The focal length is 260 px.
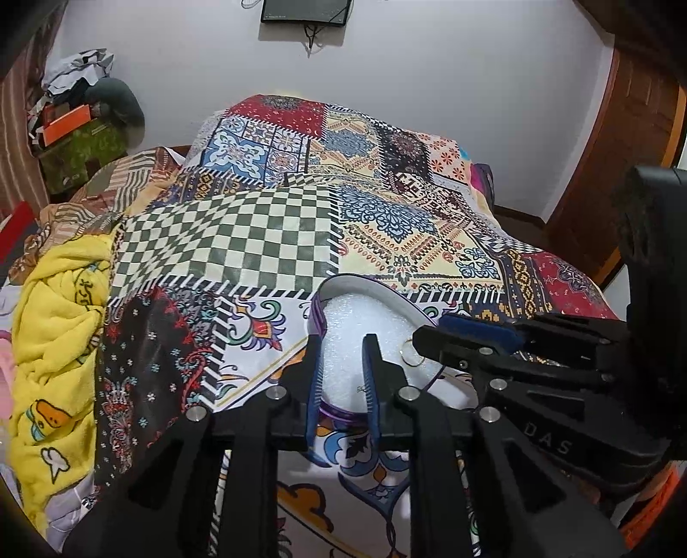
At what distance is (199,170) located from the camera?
14.77 inches

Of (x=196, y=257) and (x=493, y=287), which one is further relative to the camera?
(x=493, y=287)

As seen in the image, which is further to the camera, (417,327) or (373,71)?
(373,71)

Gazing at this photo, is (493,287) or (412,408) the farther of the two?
(493,287)

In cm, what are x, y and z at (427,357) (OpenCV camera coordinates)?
(4.6, 4.5, 13.6)

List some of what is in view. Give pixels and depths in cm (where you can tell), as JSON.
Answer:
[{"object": "purple-rimmed box", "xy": [339, 415], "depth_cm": 12.3}, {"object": "wooden door", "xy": [623, 163]}, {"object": "yellow blanket", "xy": [60, 326]}, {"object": "patchwork bedspread", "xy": [387, 223], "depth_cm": 25.4}]

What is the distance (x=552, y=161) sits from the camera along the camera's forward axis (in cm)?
138.0

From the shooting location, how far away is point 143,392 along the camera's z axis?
0.132 meters

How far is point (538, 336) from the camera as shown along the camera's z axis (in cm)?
11.8

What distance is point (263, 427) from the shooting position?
6.1cm

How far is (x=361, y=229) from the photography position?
9.61 inches

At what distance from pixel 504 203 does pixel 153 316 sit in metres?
2.141

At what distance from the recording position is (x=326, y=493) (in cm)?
10.4

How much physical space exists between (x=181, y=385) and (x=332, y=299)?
0.398 feet

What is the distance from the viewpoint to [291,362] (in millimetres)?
165

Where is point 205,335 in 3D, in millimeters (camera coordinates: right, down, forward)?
(-98, 41, 163)

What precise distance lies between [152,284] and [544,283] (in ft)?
1.374

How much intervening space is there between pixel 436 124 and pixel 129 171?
59.34 inches
